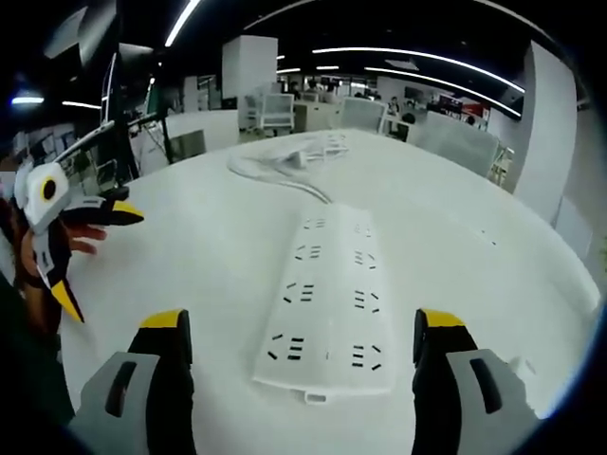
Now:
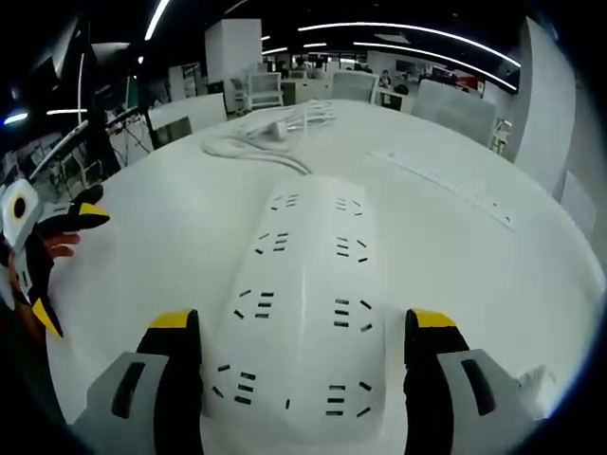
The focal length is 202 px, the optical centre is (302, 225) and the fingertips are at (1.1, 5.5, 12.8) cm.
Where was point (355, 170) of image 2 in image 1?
[367, 200]
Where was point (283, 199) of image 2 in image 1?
[313, 222]
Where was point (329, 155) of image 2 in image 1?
[345, 186]
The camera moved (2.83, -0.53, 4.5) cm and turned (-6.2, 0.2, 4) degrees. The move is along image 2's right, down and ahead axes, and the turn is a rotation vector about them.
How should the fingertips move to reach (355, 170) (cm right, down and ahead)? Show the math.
Match in image 1: (367, 200)
Lens distortion: too large to triangulate
Estimated depth ~ 26.3 cm
Right of the camera ~ 7.3 cm
Down from the camera ~ -7.7 cm
From the fingertips = (right, down, depth) - fingertips = (7.3, -7.7, 26.3) - (1.1, 5.5, 12.8) = (6.2, -13.2, 13.5) cm
Between the fingers? no
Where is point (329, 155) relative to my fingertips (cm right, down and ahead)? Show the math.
Match in image 1: (345, 186)
Lens distortion: small
Corrected for the turn = (345, 186) rotated by (6.2, -0.2, -4) degrees = (342, 160)
Disparity in x = 342 - 329 = 13 px
Pixels from centre = 342 - 302 = 40 px
Depth = (focal length * move right - pixels from centre * move ahead) / disparity = (202 * 2.83 - 40 * 4.5) / 13 = (571.66 - 180) / 13 = 391.66 / 13 = 30.1 cm
Right of the camera ~ 4.3 cm
Down from the camera ~ -11.0 cm
From the fingertips = (right, down, depth) - fingertips = (4.3, -11.0, 30.1) - (1.1, 5.5, 12.8) = (3.2, -16.5, 17.3) cm
Between the fingers? no
